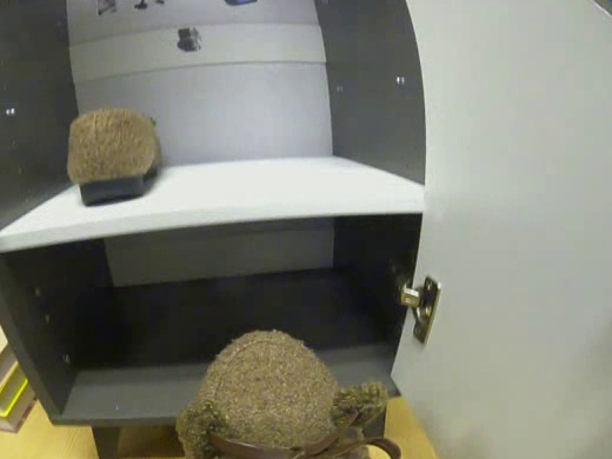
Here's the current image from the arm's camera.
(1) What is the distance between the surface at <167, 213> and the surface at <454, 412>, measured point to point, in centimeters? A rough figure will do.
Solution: Approx. 25 cm.
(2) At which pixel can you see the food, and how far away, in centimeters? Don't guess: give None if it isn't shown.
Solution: None
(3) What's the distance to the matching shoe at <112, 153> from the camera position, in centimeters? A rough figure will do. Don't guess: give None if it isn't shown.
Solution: Approx. 25 cm.
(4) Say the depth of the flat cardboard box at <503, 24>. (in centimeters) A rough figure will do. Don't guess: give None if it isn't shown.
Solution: None
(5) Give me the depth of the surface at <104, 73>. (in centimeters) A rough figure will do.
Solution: Approx. 43 cm.
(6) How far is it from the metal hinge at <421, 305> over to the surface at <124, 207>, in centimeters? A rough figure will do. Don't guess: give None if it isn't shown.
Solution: Approx. 24 cm.
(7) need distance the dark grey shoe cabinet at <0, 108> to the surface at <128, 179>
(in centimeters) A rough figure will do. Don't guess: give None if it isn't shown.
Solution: Approx. 14 cm.
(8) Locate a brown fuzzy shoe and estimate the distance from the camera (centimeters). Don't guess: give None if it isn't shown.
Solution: <288, 426>, 11 cm
